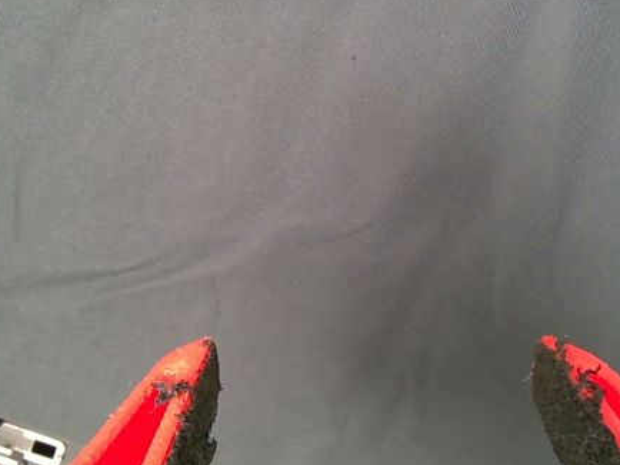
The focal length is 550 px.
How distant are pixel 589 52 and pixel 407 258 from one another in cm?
9.5

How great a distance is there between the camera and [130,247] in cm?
20.7

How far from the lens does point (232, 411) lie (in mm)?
230

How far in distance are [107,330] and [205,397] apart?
148mm

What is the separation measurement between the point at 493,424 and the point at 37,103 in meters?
0.216

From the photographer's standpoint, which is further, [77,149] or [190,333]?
[190,333]

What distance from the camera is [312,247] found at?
0.206 m

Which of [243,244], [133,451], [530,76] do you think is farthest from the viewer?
[243,244]

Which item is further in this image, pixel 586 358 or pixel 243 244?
pixel 243 244

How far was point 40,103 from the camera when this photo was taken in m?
0.190

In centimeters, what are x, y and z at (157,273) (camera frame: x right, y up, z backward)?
(-5.7, -1.5, -21.0)

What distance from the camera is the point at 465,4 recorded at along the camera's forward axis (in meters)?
0.177

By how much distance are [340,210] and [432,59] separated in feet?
0.200

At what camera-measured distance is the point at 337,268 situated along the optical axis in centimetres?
20.9

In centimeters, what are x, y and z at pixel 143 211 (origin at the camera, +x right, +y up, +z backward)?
(-6.0, 0.8, -20.2)

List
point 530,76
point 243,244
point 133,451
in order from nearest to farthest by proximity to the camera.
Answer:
point 133,451
point 530,76
point 243,244

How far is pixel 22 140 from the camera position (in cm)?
19.4

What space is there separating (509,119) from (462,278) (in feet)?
0.202

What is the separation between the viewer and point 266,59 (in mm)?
184

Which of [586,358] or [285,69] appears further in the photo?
[285,69]

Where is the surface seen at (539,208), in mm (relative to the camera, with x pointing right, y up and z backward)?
(84, 9, -199)

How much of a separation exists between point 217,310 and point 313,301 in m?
0.037

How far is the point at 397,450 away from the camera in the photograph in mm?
235
